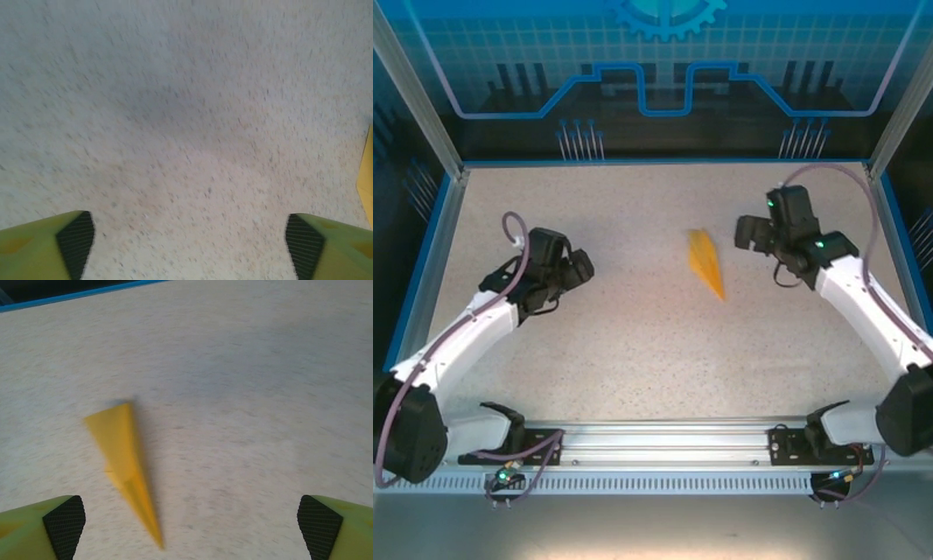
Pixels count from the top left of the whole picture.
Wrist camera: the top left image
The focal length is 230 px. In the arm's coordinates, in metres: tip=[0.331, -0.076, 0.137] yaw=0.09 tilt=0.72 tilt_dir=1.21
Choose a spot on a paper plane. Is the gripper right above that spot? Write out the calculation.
Paper plane: pixel (367, 175)
Spot straight below the gripper: (141, 196)
Gap right in the image ~ 0.309 m
Gap up in the image ~ 0.022 m
Image right, in the arm's axes = (cos(yaw), sin(yaw)) = (cos(0.09), sin(0.09)) = (0.996, 0.090)
Image up, in the arm's axes = (-sin(yaw), cos(yaw)) = (-0.090, 0.996)
Move = gap right * image right + gap up * image up = 0.309 * (0.996, 0.090) + 0.022 * (-0.090, 0.996) = (0.306, 0.050) m
Target = tip + move = (0.331, -0.076) + (0.306, 0.050) = (0.637, -0.026) m
Distance to move = sqrt(0.306**2 + 0.050**2) = 0.310 m
Lined up (within 0.02 m)? 0.310 >= 0.02, so no
